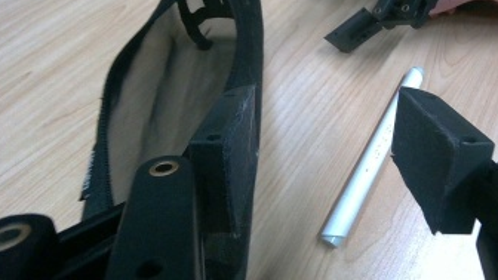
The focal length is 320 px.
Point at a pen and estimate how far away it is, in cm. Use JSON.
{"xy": [371, 162], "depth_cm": 20.1}
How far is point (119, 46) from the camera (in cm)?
27.5
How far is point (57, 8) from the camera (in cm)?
30.6
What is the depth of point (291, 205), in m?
0.195
